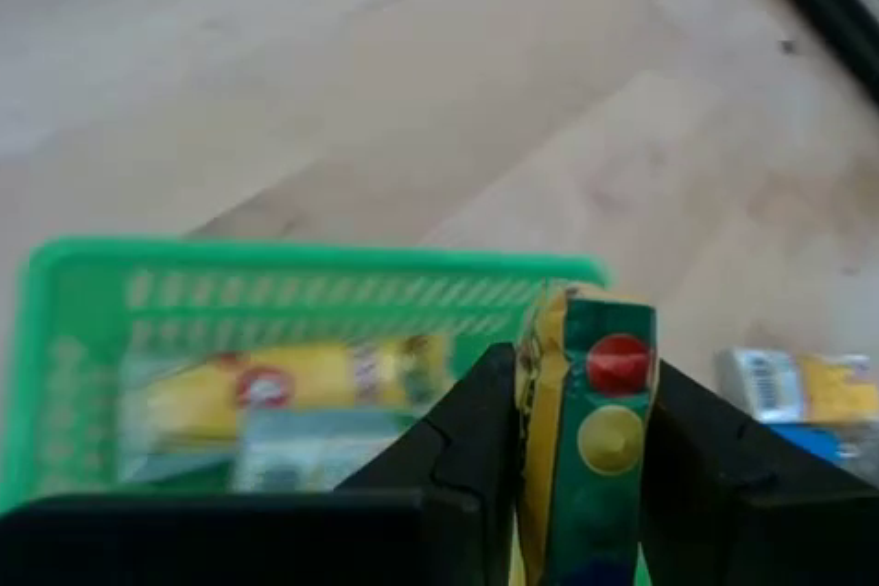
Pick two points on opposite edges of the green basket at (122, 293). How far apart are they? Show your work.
True size: about 14.9 cm
Edges: (9, 379), (593, 265)
Size in pixels = sqrt((593 - 9)^2 + (379 - 265)^2) = 595 px
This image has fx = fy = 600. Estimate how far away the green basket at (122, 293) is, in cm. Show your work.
Depth = focal length * true size / size in pixels = 600 * 14.9 / 595 = 15.0 cm
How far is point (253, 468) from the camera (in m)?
0.144
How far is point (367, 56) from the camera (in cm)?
25.9
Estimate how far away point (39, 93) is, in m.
0.192
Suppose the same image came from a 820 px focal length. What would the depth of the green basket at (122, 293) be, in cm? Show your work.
Depth = focal length * true size / size in pixels = 820 * 14.9 / 595 = 20.5 cm
